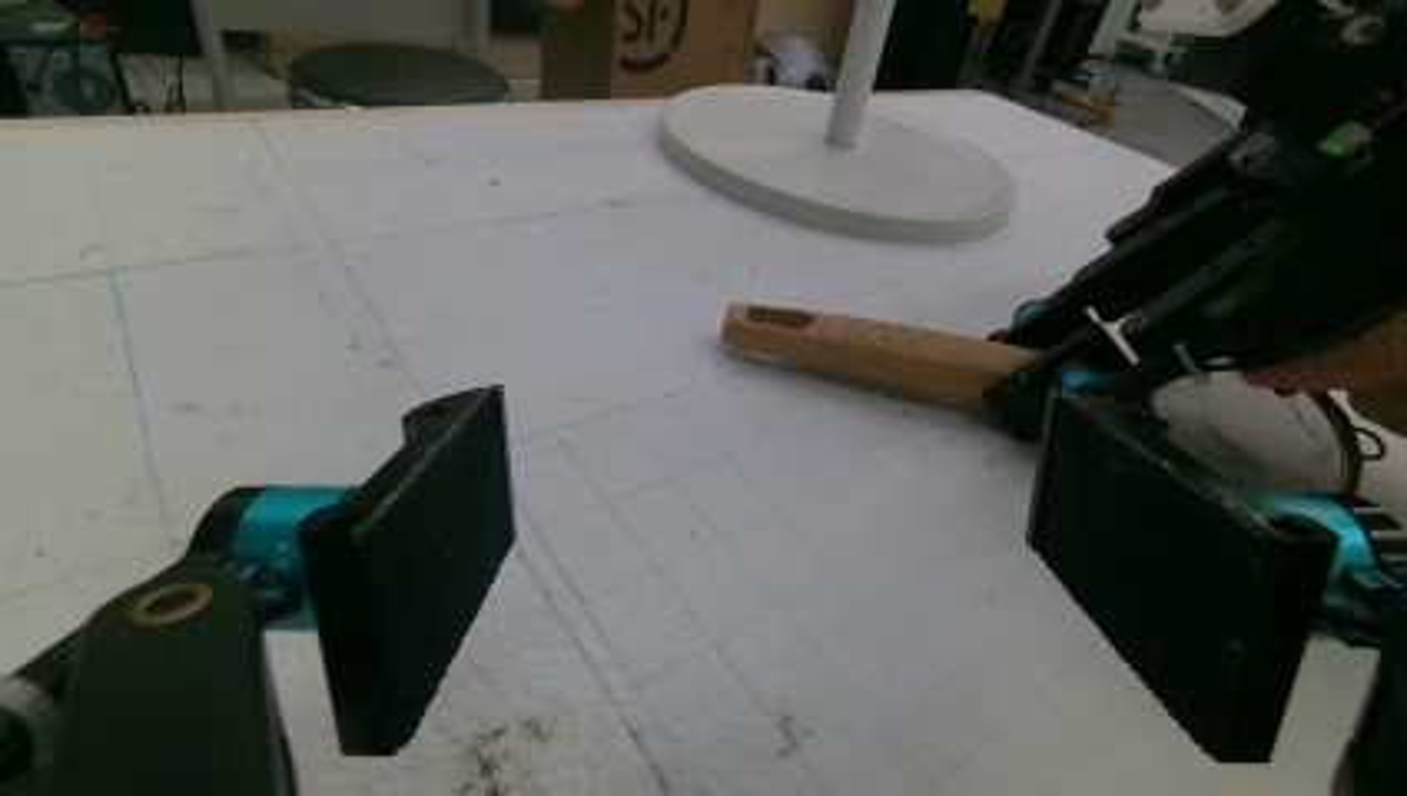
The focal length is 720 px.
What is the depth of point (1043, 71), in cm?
330.1
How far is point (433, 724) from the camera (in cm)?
13.4
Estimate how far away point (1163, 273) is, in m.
0.230
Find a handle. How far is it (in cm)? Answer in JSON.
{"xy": [924, 363], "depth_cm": 24.4}
